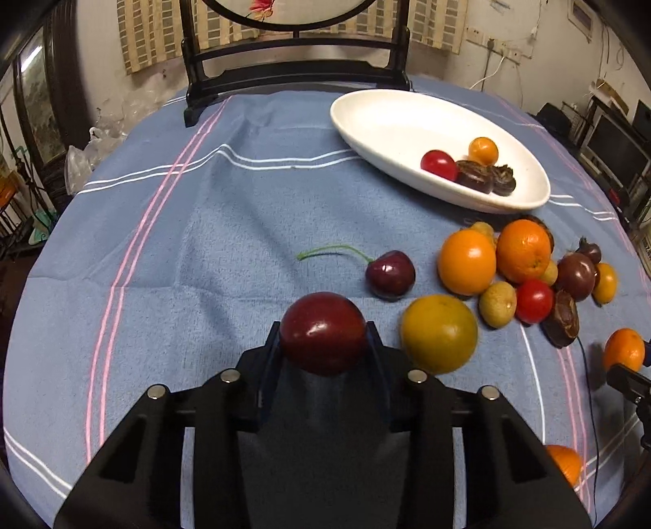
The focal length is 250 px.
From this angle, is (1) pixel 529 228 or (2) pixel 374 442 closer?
(2) pixel 374 442

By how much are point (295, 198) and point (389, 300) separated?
103 millimetres

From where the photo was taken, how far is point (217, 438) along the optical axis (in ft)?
0.16

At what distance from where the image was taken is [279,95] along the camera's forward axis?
1.080ft

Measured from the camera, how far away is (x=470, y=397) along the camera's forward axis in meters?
0.07

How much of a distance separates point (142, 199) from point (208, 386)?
208mm

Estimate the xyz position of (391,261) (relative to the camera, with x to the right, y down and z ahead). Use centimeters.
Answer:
(3.5, -0.3, 12.6)

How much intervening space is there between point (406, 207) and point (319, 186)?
0.07 m

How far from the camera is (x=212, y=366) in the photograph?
11.0 centimetres

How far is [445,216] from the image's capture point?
0.578 feet

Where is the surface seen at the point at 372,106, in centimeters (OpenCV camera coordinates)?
(6.4, -20.3, 26.5)

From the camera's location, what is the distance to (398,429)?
6.3 cm

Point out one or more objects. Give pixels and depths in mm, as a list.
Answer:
- stemmed cherry (390, 275): 123 mm
- blue striped tablecloth (204, 228): 150 mm
- glossy dark red plum (324, 333): 93 mm

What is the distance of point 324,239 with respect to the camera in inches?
6.35

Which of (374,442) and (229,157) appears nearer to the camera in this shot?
(374,442)

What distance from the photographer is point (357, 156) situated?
21.6cm

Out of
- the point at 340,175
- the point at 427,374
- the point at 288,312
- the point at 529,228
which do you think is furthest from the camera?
the point at 340,175

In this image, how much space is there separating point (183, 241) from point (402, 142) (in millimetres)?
231
